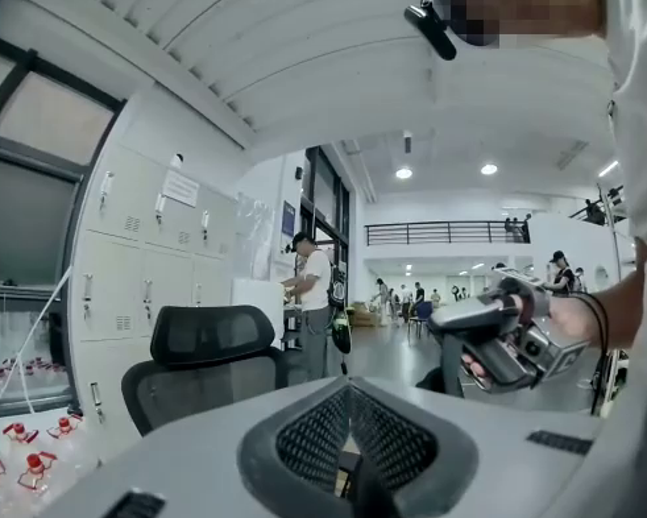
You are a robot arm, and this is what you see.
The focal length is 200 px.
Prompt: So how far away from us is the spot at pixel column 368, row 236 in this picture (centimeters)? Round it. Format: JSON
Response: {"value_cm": 581}

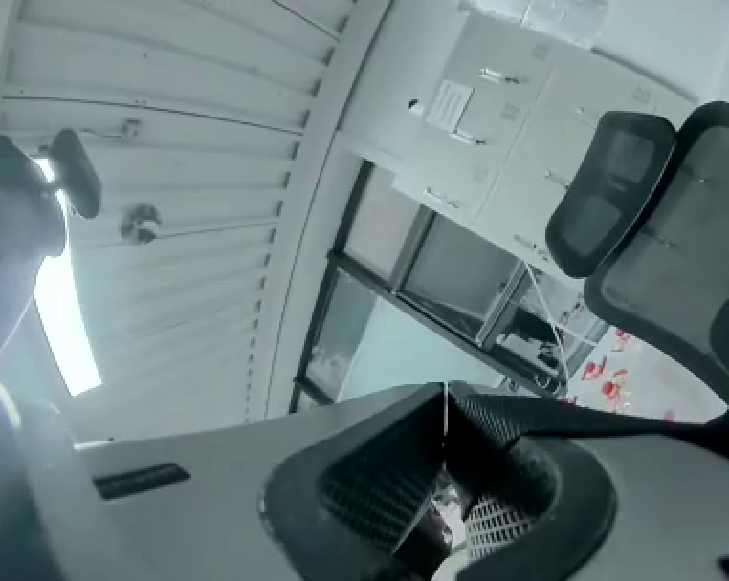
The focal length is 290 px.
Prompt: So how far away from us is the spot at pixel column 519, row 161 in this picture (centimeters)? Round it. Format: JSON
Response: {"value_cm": 95}

